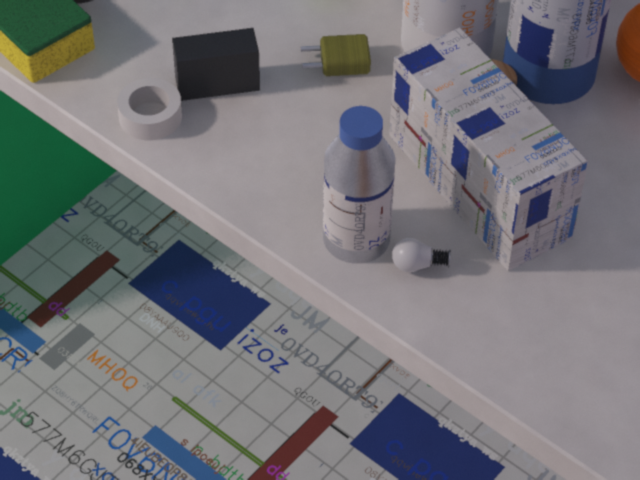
### Camera distance of the box located at (x=486, y=148) (cm)?
119.2cm.

### Camera distance of the bulb (cm)?
121.6cm.

### Camera distance of the bottle located at (x=358, y=188) (cm)?
117.1cm.

### Any idea how wide the bottle located at (x=358, y=188) is (cm)?
4.9cm.

### The box located at (x=486, y=148): how long (cm)?
18.3cm.

